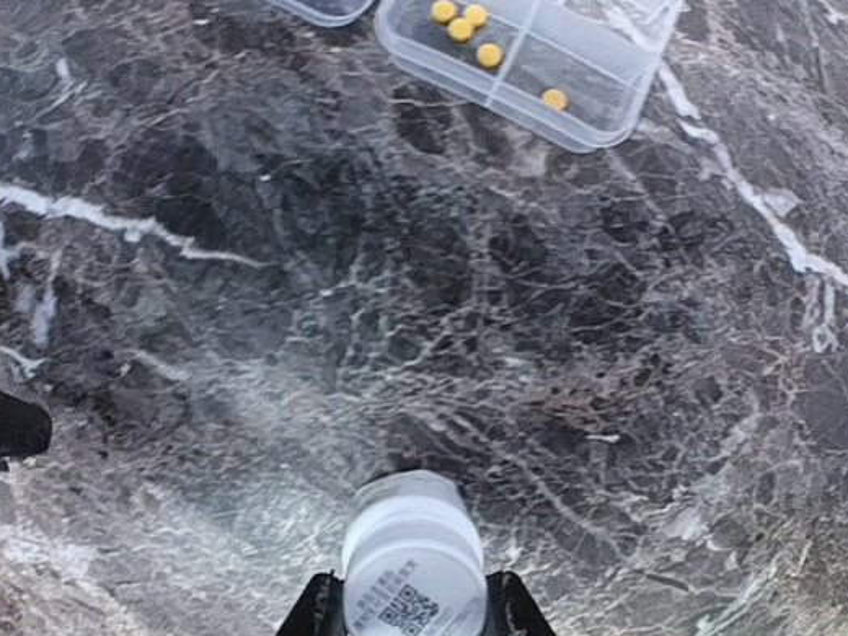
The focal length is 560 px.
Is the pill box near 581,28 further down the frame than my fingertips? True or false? False
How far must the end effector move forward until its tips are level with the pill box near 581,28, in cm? 7.7 cm
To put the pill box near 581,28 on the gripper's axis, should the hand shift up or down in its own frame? Up
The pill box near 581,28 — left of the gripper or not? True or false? False
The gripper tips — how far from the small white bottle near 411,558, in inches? 0.5 in
